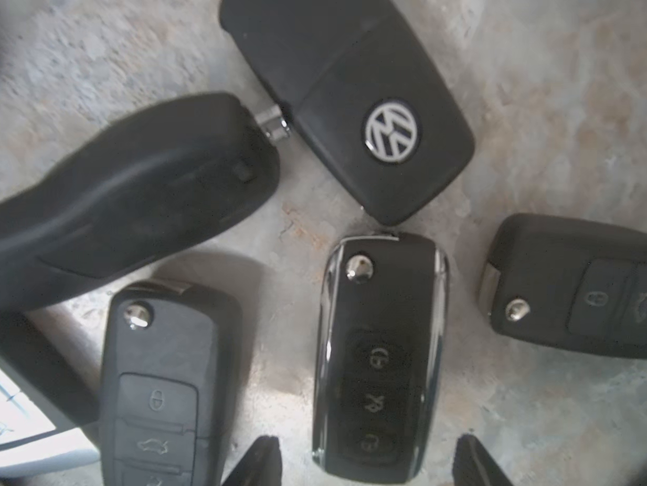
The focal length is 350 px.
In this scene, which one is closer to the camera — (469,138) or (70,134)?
(469,138)

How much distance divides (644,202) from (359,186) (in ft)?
0.305

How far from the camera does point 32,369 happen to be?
109 mm

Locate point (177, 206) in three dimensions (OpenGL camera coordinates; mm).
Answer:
(-32, 7, -84)

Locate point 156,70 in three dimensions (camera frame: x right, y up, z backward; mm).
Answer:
(-44, 43, -101)

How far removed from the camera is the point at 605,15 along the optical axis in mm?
91

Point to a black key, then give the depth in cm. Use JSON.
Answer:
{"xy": [161, 395], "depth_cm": 9.9}

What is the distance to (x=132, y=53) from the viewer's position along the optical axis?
3.97 inches

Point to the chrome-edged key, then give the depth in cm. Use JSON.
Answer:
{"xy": [379, 356], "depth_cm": 9.2}

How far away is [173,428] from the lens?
0.101 meters

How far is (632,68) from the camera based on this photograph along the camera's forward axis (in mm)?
94

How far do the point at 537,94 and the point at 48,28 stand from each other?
5.23 inches

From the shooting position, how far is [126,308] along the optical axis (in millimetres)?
95

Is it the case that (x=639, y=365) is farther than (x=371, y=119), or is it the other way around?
(x=639, y=365)

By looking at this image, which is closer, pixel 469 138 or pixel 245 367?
pixel 469 138

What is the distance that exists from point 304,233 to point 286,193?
0.48 inches

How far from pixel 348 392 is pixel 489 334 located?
51 mm

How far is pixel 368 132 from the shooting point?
84 millimetres

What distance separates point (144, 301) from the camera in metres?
0.095
